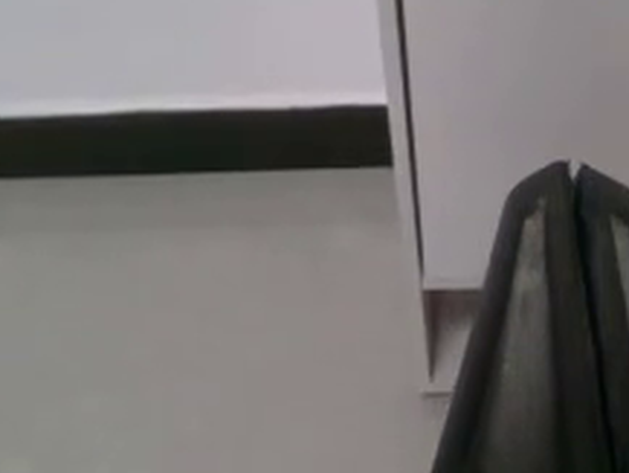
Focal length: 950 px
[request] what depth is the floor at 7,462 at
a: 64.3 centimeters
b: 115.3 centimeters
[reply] a
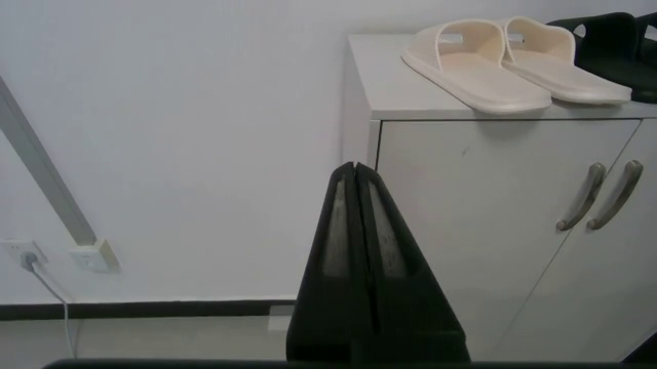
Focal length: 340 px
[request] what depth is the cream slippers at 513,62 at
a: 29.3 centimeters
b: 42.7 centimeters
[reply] a
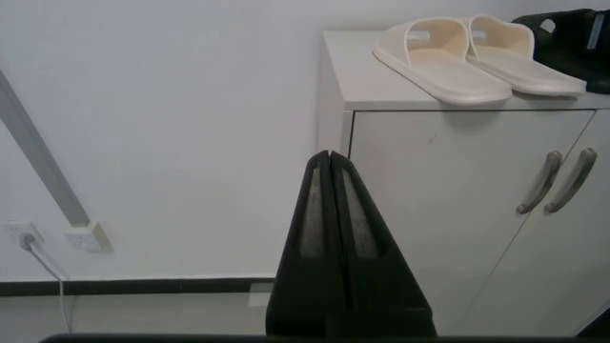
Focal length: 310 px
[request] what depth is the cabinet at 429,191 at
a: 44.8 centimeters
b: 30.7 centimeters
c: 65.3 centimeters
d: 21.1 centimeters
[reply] b
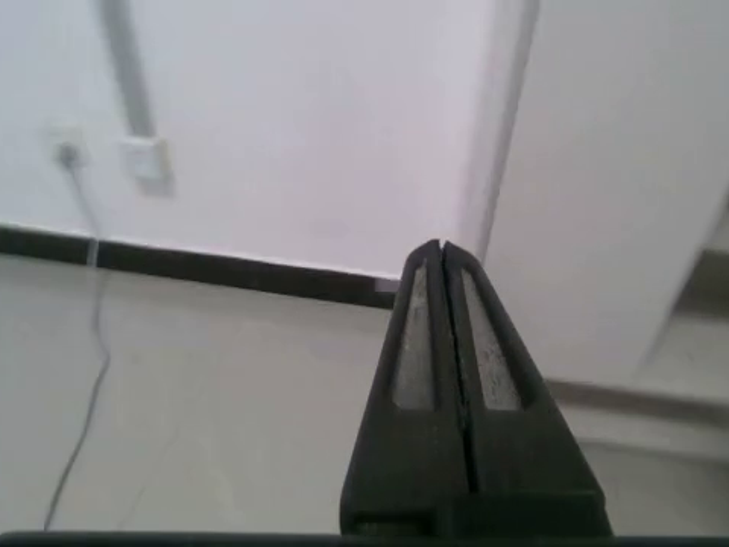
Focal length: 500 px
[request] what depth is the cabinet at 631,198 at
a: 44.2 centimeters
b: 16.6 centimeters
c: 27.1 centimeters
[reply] a
